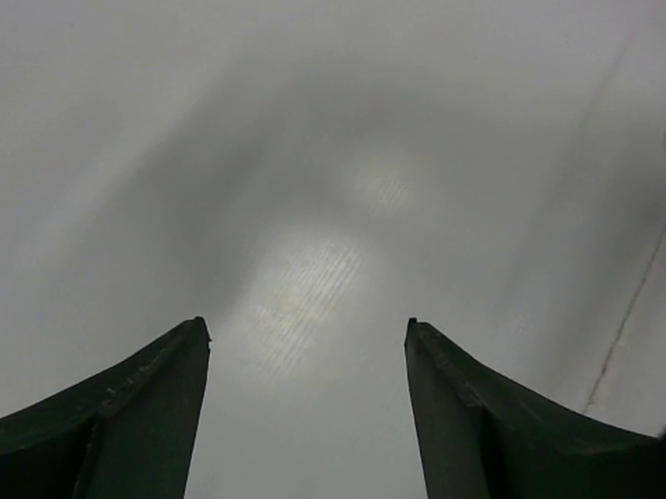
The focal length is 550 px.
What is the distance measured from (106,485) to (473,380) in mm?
64

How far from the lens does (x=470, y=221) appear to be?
47.4cm

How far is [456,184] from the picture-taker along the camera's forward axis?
1.589ft

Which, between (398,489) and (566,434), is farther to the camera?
(398,489)

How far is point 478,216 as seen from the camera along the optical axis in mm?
477

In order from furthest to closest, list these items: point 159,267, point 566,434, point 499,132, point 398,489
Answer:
point 499,132
point 159,267
point 398,489
point 566,434

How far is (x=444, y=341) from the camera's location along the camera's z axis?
4.89 inches

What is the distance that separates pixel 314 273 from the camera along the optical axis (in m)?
0.44

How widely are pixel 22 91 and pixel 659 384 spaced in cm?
58.3

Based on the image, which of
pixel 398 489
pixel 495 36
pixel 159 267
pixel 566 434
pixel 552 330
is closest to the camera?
pixel 566 434

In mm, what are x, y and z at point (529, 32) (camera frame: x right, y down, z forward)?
(198, -219, 556)

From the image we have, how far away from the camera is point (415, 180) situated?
48.0 cm

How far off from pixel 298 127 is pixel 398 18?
161 millimetres

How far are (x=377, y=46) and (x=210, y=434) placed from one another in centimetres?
37.6

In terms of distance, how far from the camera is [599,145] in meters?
0.52

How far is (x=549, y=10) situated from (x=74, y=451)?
625 millimetres

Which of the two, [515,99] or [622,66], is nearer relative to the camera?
[515,99]

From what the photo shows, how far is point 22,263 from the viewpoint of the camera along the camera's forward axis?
1.340ft

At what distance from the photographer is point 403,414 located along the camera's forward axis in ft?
1.35

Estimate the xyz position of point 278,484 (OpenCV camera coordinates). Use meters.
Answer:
(-0.039, 0.167, 0.381)

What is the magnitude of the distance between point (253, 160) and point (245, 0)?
0.555 feet

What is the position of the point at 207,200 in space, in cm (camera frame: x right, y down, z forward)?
(-10.2, -4.0, 44.6)

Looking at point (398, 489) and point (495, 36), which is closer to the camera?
point (398, 489)
